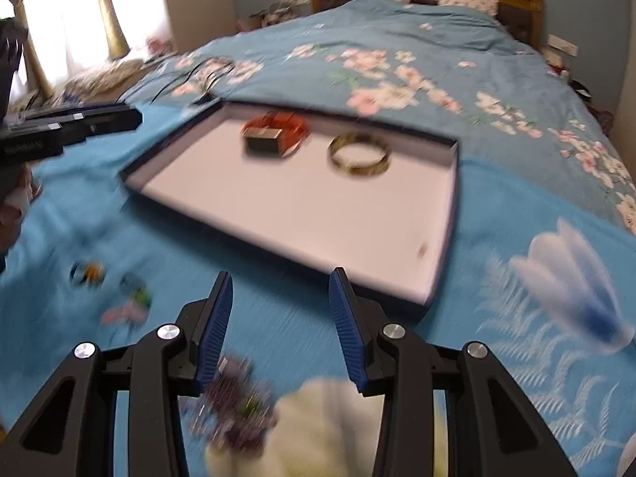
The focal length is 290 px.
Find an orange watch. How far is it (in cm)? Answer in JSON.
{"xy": [276, 133], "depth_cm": 28.3}
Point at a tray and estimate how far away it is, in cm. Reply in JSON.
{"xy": [385, 226], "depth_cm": 21.2}
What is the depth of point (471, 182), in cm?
22.8
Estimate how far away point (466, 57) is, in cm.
83.6
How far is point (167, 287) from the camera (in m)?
0.20
